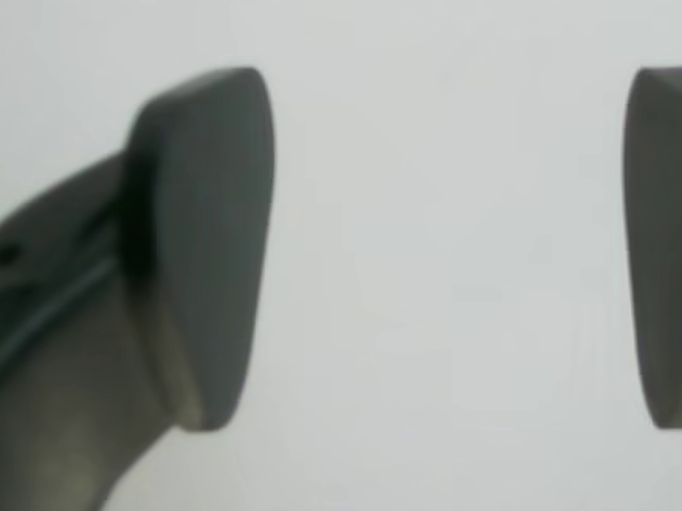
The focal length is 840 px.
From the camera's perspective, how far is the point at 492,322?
8.09 inches

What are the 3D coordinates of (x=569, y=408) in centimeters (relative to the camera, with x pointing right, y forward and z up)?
(5.3, 19.4, -3.5)

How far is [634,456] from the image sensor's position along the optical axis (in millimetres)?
186

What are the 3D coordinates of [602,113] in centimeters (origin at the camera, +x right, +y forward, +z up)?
(6.8, 20.9, 3.7)

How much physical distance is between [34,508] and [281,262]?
0.154 m

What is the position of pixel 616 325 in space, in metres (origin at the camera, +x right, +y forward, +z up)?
(0.065, 0.194, -0.017)

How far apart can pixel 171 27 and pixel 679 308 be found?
0.704ft

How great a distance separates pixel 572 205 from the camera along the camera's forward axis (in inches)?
8.09

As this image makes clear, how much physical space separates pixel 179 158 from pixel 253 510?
14.3 cm

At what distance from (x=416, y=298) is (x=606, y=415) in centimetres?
5.5

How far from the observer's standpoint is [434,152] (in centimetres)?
22.3

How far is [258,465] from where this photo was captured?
218 mm

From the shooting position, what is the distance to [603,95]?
210mm

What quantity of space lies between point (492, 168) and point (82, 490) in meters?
0.152

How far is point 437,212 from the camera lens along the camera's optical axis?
21.9cm

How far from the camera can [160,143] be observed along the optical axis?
88mm

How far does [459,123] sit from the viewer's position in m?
0.223

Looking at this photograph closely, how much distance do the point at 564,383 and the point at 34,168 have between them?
0.557ft
